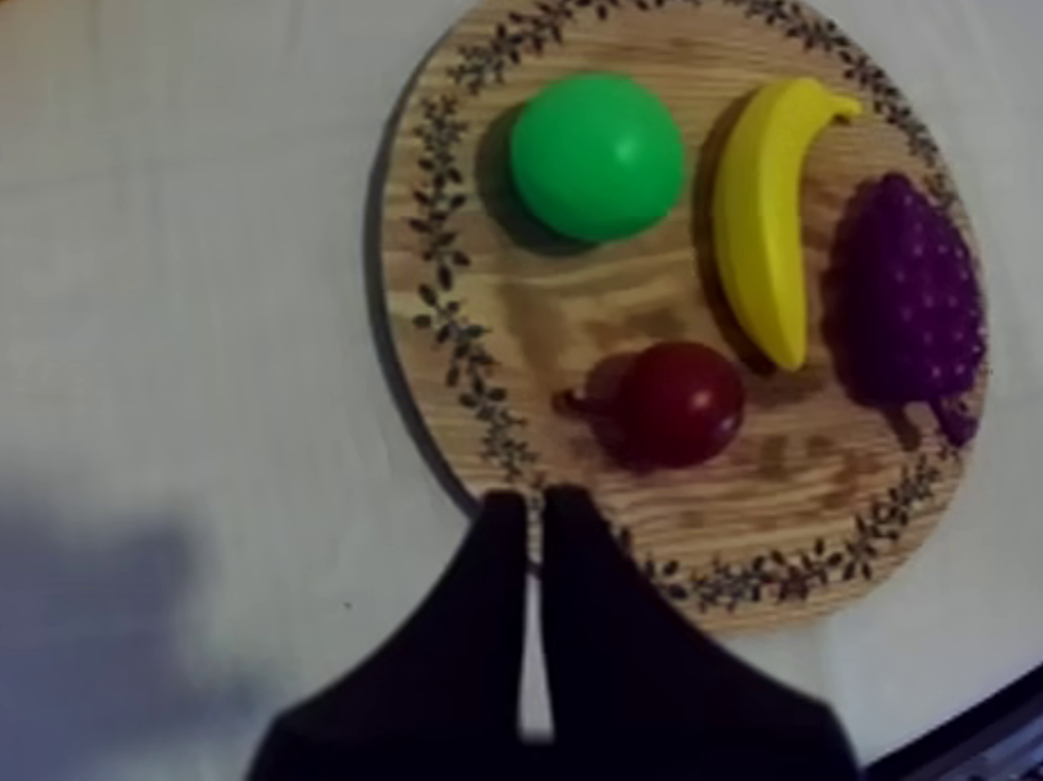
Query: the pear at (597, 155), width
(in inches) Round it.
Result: approx. 3 in
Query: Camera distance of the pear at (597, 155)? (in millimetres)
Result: approx. 332 mm
